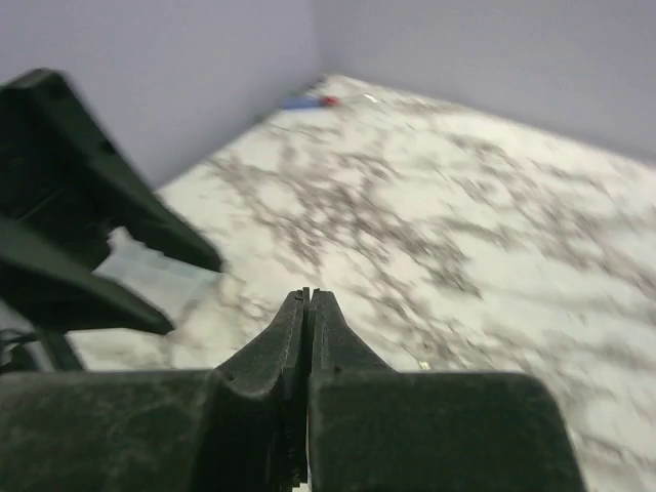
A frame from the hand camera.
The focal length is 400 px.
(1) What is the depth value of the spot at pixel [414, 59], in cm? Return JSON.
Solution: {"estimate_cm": 73.3}
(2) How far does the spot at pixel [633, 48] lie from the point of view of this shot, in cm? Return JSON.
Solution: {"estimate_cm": 49.5}
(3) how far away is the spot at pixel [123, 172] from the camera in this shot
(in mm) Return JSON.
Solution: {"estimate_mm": 206}
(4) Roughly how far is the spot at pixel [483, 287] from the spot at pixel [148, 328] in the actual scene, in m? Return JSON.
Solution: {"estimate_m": 0.386}
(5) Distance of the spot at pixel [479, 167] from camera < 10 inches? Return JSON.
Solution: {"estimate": false}
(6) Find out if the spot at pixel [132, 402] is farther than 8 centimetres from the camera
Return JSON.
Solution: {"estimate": false}
